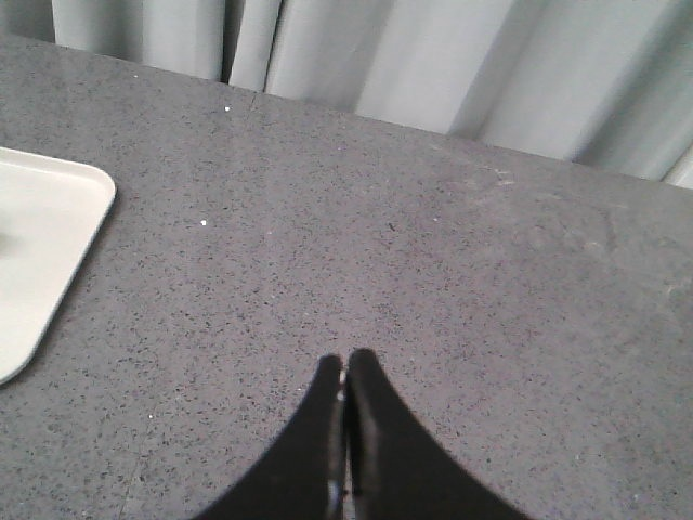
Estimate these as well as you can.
The depth of point (656, 218) is 65 centimeters.
The depth of point (429, 425) is 39 centimeters.
The depth of point (659, 236) is 62 centimeters.
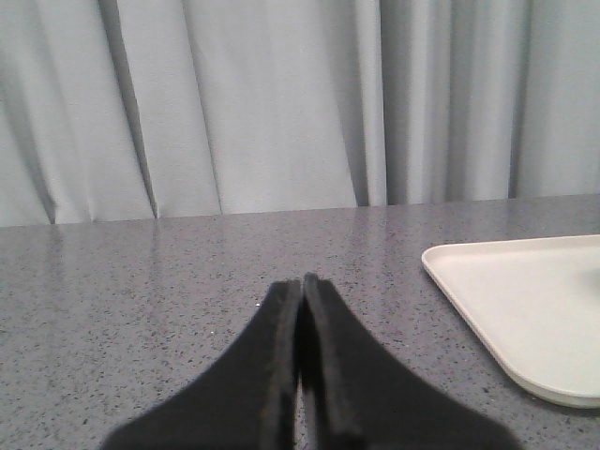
The depth of point (202, 247) is 51 centimeters.
The depth of point (432, 332) is 32 centimeters.
The depth of point (356, 353) is 8 centimeters.
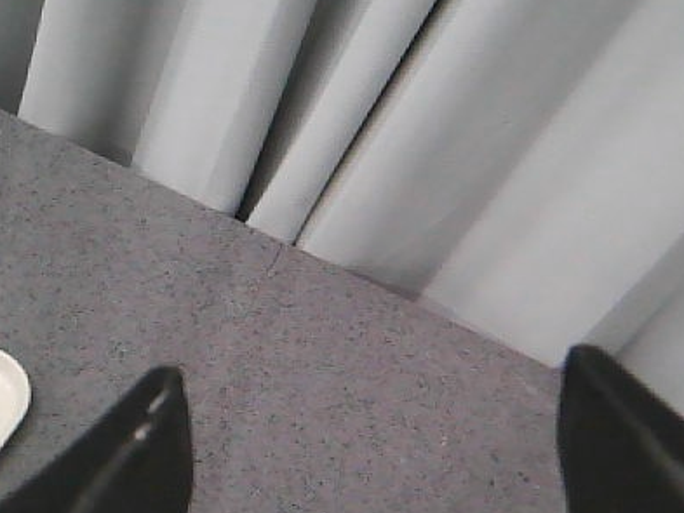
The depth of point (354, 225) is 66 centimeters.
The depth of point (150, 475) is 9 centimeters.
The depth of point (86, 141) is 69 centimeters.
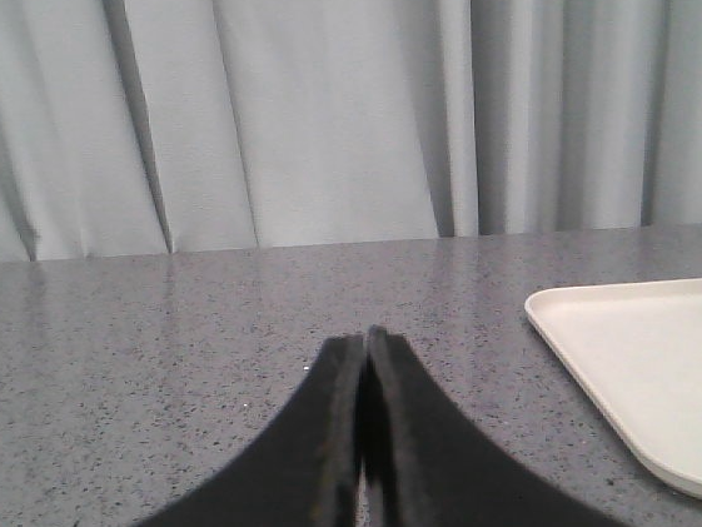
The depth of point (129, 362) is 40 centimeters.
The depth of point (104, 475) is 29 centimeters.
The depth of point (398, 397) is 9 centimeters.
